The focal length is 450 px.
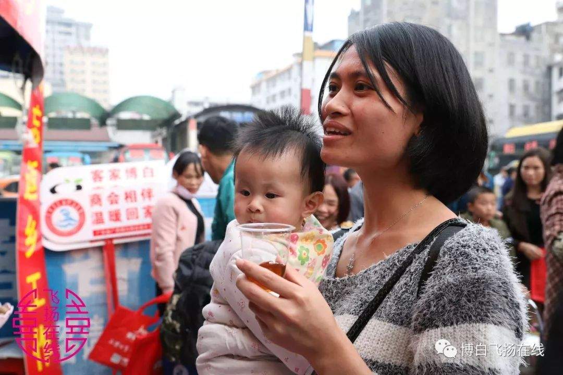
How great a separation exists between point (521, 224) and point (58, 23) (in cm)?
3930

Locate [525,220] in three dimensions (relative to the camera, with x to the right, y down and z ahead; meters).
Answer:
(2.44, 0.33, 4.47)

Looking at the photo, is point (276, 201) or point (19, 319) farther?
point (19, 319)

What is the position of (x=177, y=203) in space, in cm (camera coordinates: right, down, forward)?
(-92, 14, 396)

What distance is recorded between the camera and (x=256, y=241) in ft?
3.14

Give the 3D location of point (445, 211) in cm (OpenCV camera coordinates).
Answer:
(45, 7, 122)

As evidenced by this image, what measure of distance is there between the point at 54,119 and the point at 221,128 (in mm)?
14796

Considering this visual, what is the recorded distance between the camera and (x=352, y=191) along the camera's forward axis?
16.4ft

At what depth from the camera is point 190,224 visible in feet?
13.2

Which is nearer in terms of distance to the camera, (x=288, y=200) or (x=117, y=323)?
(x=288, y=200)

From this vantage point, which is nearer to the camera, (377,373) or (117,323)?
(377,373)

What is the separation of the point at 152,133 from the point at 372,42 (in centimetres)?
1838

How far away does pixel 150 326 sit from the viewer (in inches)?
147

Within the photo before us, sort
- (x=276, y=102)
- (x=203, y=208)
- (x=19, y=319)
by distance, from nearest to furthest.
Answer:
(x=19, y=319) < (x=203, y=208) < (x=276, y=102)

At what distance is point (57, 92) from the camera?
1378 centimetres

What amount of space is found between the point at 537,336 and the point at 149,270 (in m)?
3.12

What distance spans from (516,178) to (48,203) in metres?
4.59

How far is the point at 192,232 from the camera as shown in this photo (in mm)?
4066

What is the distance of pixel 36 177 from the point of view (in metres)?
3.31

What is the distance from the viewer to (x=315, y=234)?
4.61 feet

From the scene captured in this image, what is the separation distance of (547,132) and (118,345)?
1655cm

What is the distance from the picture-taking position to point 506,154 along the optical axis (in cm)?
1761

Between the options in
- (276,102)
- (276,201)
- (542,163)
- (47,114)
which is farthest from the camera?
(276,102)
